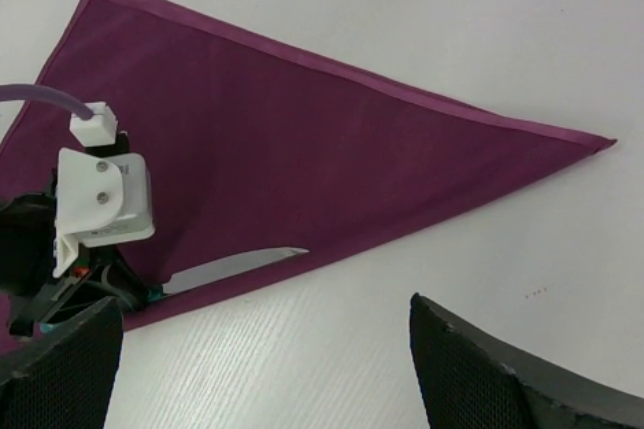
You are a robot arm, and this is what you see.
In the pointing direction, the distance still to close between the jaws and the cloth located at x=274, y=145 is 245 mm.
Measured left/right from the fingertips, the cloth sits 7 mm right.
